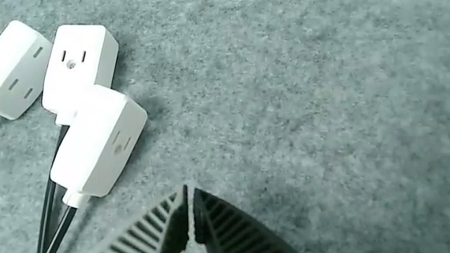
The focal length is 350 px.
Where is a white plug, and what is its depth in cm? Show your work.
Pixel: (100, 139)
Edges: (69, 205), (121, 94)
Size in the image = √((121 − 69)² + (205 − 94)²) = 123 px
True size ≈ 5.7 cm
Depth = focal length × true size / size in the image = 350 × 5.7 / 123 = 16.2 cm
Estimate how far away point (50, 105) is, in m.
0.187
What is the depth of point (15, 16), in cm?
23.8
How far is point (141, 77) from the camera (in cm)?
20.4
